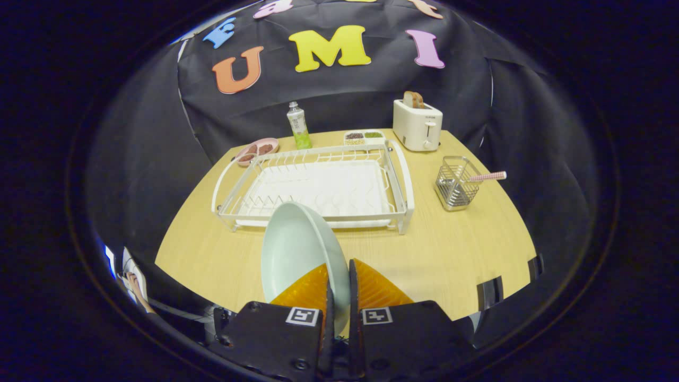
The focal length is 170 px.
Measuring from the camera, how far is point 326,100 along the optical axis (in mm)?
682

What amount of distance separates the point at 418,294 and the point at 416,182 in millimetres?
314

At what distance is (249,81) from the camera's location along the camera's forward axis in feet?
1.787

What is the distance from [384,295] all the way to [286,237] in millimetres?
179

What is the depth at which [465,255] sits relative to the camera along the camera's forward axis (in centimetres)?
24.4

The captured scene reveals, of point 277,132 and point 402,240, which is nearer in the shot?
point 402,240

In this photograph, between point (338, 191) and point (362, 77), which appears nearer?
point (338, 191)

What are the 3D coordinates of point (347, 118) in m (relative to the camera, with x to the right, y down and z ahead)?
(0.013, -0.429, 0.754)

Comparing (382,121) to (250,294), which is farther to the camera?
(382,121)

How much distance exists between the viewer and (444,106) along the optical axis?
0.653 meters

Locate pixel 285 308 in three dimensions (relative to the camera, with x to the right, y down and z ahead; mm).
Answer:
(-30, 65, 63)

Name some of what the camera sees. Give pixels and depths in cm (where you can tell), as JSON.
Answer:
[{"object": "spoon", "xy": [485, 177], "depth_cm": 23.8}, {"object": "metal mesh basket", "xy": [455, 185]}, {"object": "white wire dish rack", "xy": [318, 185]}, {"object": "wooden table", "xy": [451, 255], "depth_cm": 25.4}]

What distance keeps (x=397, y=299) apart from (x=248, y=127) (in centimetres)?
99.4

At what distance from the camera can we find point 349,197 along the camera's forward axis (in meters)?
0.398

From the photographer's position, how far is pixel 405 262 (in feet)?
0.861

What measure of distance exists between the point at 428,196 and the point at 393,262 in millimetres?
210

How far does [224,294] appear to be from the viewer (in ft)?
0.737

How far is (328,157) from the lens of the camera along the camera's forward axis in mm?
557
